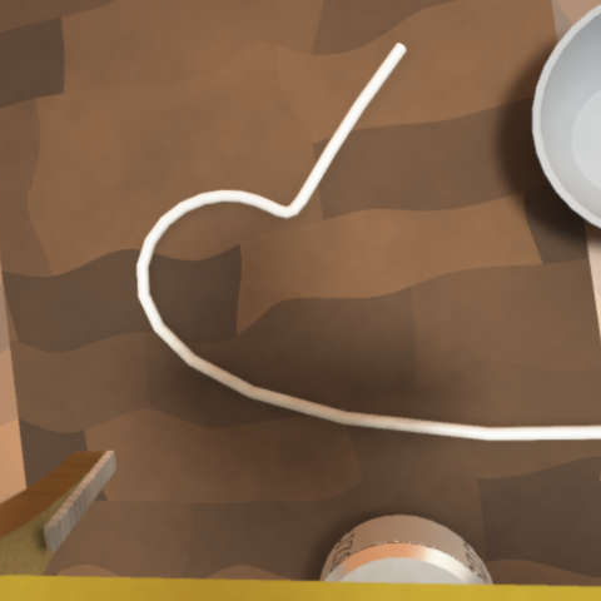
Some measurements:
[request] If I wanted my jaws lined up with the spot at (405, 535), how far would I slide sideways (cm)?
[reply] Right by 2.9 cm
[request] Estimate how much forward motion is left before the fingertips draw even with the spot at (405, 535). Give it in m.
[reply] 0.085 m
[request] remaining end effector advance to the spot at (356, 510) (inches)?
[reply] 4.4 in
